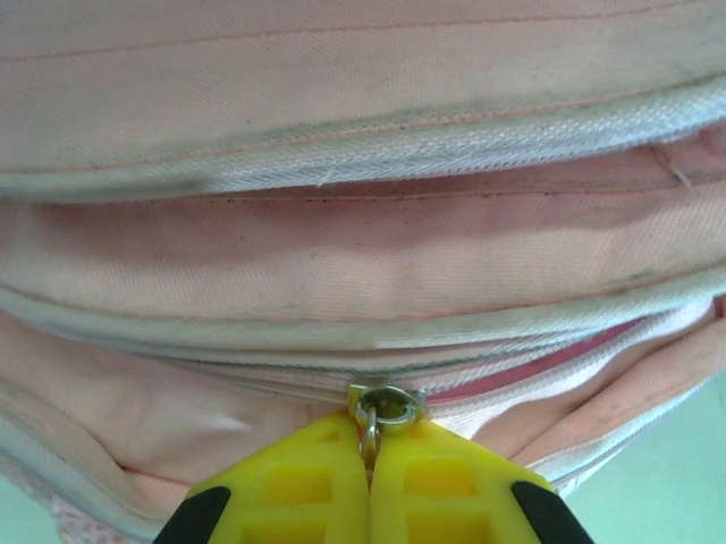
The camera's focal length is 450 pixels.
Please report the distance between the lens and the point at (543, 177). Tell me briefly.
Somewhere near 8.6 cm.
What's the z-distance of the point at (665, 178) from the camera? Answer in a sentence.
The depth is 8.6 cm.
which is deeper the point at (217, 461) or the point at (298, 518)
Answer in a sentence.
I'd go with the point at (217, 461).
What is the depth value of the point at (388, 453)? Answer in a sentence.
That's 7.3 cm.
